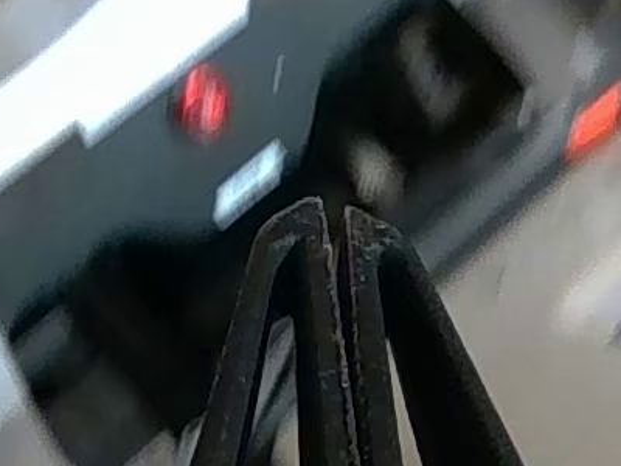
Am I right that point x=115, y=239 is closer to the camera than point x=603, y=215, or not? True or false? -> False.
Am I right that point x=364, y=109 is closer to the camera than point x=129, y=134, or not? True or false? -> False.
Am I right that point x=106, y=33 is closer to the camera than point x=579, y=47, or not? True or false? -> True.
